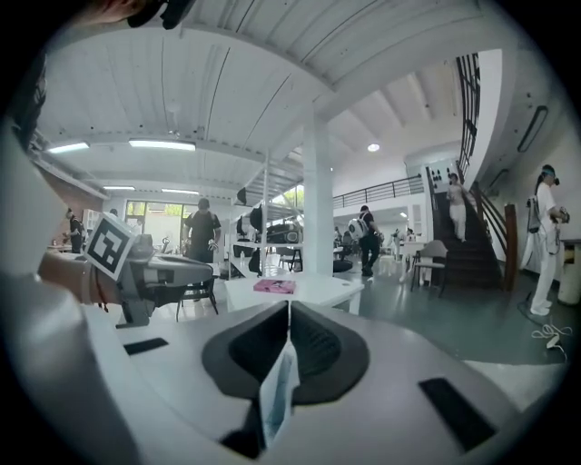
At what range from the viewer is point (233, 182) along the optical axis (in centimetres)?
387.0

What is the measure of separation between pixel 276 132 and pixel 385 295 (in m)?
3.158

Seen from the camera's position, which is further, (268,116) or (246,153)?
(246,153)

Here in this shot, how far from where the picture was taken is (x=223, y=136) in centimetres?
197.6

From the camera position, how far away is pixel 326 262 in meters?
1.362

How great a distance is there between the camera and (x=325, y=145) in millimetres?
1432

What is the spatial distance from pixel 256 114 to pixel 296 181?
121.1cm

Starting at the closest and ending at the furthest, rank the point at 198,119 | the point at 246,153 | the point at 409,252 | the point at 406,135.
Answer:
the point at 198,119, the point at 409,252, the point at 246,153, the point at 406,135

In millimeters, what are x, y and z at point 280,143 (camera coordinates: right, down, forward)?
(-207, -1497, 2016)

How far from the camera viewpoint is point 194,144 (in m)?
1.658

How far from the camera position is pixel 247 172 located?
3.350 metres

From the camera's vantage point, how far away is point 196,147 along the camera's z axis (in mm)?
1908

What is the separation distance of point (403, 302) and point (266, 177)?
226.7 cm

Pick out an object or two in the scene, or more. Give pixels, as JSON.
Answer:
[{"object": "staircase", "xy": [471, 244]}]

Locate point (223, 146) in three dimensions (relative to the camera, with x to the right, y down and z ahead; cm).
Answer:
(-132.6, -165.0, 217.6)

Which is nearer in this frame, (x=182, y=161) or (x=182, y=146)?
(x=182, y=146)

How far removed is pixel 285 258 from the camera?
247.9cm

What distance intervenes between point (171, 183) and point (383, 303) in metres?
5.482
